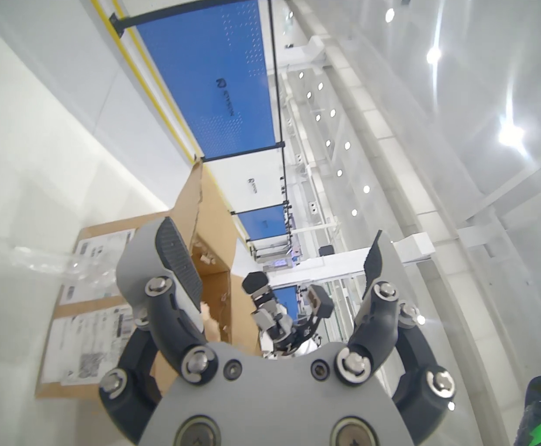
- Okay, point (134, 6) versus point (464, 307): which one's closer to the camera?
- The nearer one is point (134, 6).
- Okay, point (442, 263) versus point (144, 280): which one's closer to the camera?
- The nearer one is point (144, 280).
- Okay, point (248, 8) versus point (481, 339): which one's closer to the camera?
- The nearer one is point (248, 8).
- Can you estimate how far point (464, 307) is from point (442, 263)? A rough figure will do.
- roughly 3 ft
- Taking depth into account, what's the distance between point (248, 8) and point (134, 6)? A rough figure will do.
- Around 3 ft, point to point.
